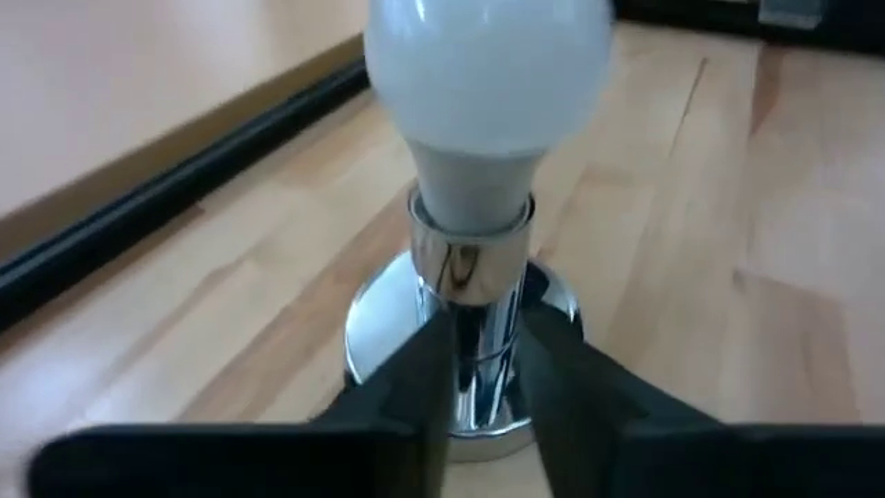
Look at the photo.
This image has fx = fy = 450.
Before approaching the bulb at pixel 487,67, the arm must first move 0.002 m left and 0.060 m up.
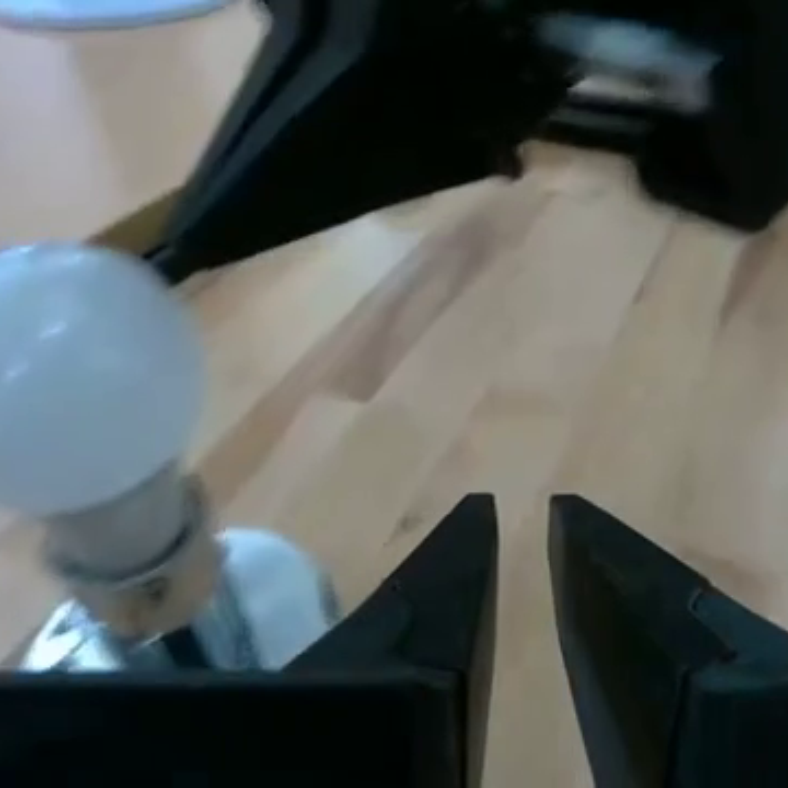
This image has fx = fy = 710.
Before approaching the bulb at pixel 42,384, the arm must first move 0.081 m left and 0.017 m up.
